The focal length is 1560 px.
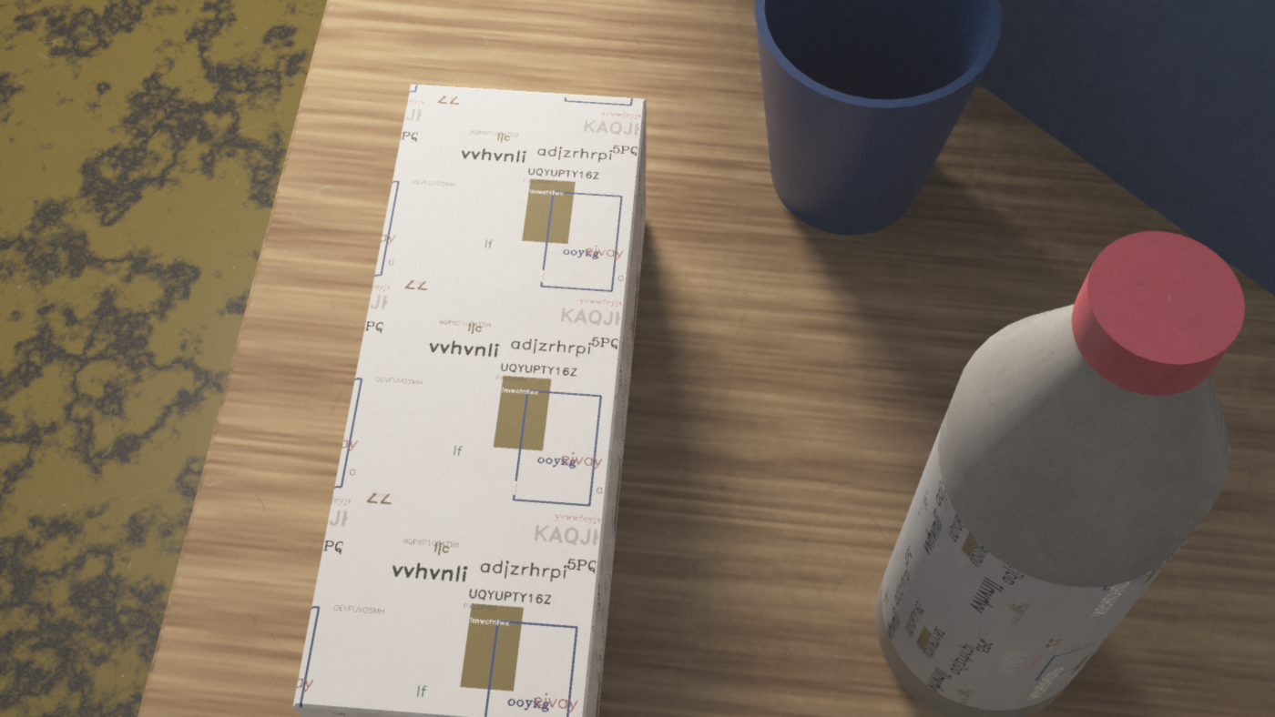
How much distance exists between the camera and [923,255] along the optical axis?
533mm

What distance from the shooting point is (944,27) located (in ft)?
1.659

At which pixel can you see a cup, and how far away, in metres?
(856, 139), 0.476 metres

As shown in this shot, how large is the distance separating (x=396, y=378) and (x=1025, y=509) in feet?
0.597

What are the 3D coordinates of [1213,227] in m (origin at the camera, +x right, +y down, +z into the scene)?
(0.193, -0.044, 0.525)

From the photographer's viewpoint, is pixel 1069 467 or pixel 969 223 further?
pixel 969 223

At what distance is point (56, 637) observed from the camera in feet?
3.595

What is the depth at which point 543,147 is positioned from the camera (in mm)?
474

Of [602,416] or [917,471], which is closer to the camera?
[602,416]

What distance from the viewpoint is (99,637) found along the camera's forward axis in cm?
109.6

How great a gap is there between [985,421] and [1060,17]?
0.222 metres

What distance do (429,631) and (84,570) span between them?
800mm

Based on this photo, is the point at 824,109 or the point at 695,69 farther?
the point at 695,69

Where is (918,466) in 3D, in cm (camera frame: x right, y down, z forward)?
(8.9, 3.4, 49.5)

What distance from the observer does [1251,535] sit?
0.484 metres

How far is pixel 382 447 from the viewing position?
42.6cm

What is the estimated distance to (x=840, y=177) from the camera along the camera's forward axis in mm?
500

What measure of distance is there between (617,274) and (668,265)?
0.081 metres
